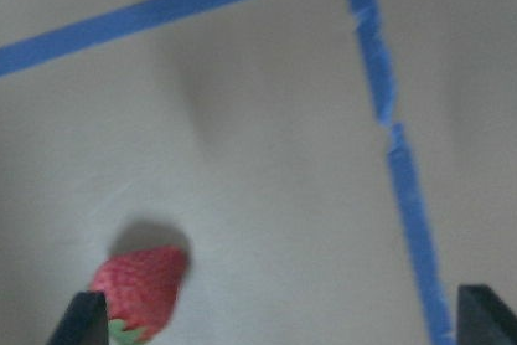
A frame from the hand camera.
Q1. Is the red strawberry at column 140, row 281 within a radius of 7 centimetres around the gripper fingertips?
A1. yep

